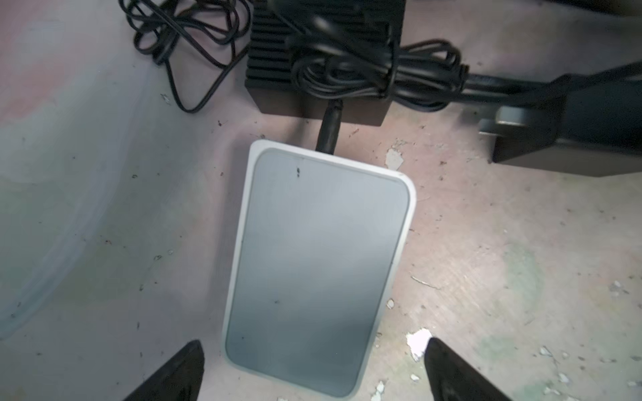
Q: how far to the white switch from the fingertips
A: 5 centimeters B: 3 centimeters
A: B
